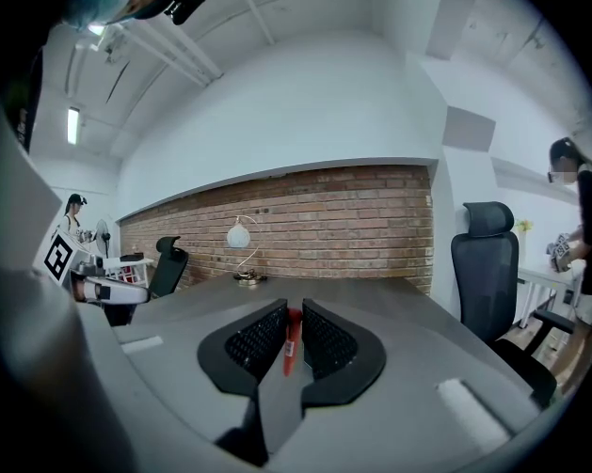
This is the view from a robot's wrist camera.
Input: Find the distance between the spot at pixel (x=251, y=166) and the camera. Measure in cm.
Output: Approximately 79.8 centimetres.
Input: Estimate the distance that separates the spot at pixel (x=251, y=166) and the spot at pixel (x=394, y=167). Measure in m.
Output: Approximately 0.869 metres.
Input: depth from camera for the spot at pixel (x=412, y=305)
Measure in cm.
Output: Approximately 42.4 centimetres.
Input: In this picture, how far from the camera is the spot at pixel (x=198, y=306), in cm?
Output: Approximately 50.7 centimetres.
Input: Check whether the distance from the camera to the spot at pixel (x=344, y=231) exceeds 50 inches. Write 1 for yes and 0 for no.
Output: 0
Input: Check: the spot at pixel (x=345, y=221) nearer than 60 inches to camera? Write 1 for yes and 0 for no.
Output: 1
